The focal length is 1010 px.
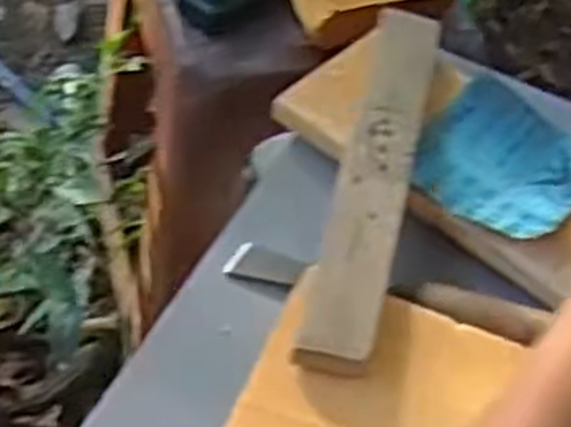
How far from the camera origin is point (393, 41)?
0.73m

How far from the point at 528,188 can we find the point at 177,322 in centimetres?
25.0

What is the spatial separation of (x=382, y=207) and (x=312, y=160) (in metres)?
0.09

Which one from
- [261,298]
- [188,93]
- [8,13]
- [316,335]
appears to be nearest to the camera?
[316,335]

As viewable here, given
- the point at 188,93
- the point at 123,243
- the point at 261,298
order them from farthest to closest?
the point at 123,243, the point at 188,93, the point at 261,298

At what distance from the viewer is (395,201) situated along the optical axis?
62.4 cm

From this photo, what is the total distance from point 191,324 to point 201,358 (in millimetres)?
22

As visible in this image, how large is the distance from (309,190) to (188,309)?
0.13 meters

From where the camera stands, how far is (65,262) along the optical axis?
89.6 cm

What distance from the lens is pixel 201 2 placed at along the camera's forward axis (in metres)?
0.79

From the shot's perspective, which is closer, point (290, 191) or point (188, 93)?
point (290, 191)

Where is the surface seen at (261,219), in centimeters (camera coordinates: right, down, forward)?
(-1.6, 0.4, 67.9)

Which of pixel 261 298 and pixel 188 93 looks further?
pixel 188 93

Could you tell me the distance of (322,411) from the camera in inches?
21.34

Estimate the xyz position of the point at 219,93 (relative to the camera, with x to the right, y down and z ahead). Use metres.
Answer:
(-0.051, -0.092, 0.776)

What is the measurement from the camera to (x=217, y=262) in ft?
2.14

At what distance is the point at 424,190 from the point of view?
2.186ft

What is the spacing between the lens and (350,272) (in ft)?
1.91

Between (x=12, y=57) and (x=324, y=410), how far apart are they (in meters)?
1.00

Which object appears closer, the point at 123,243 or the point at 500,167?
the point at 500,167

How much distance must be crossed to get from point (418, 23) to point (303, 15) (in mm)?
103

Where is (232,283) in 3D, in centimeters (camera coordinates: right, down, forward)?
(-3.4, 4.5, 64.2)

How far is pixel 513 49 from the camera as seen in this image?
1467 millimetres
